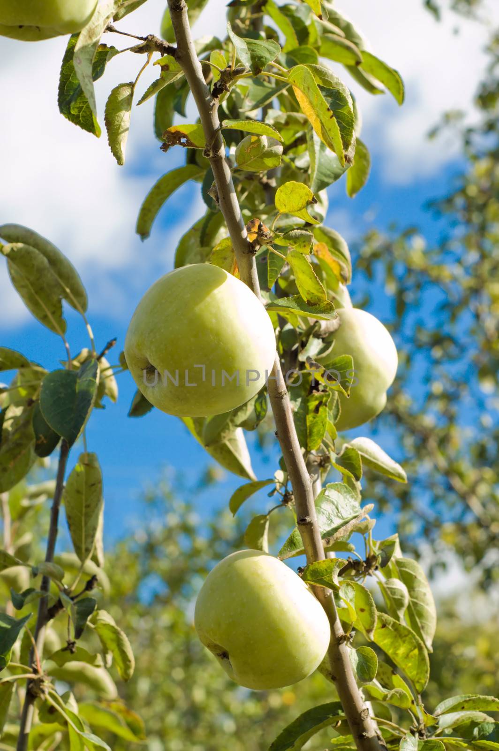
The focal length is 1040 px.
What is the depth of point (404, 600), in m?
0.592
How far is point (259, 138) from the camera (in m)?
0.509
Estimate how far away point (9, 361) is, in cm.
67.9
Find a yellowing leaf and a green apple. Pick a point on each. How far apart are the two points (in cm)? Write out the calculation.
Yellowing leaf: at (317, 109), depth: about 50.4 cm
Green apple: at (200, 341), depth: about 46.9 cm
Offset across the image: about 12.7 cm
Depth offset = 50.4 - 46.9 = 3.5 cm
Total distance = sqrt(offset across the image^2 + depth offset^2) = sqrt(12.7^2 + 3.5^2) = 13.2 cm
